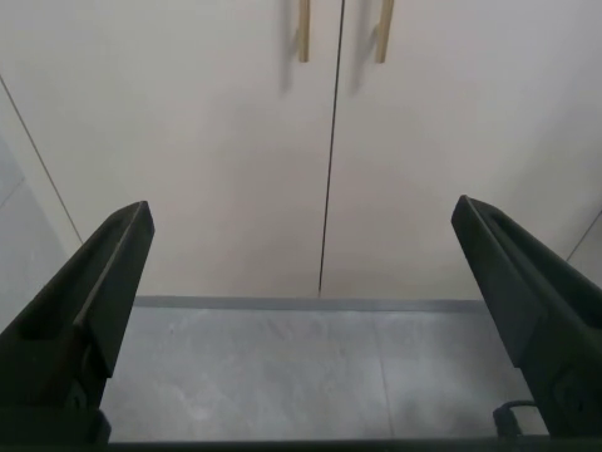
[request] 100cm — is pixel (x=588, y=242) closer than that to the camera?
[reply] yep
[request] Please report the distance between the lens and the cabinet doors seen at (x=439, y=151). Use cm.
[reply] 55.6cm
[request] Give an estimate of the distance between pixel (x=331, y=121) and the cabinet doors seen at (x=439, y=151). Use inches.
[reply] 6.0in
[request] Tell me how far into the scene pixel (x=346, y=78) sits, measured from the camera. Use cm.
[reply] 47.8cm
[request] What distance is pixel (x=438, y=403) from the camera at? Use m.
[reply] 0.774m
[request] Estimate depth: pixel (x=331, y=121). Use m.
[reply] 0.519m
